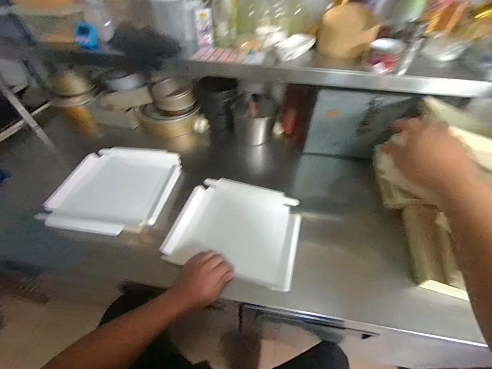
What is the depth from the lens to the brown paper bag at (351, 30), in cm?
64.0
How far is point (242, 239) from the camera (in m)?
0.586
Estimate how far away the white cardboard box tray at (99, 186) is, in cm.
68.2
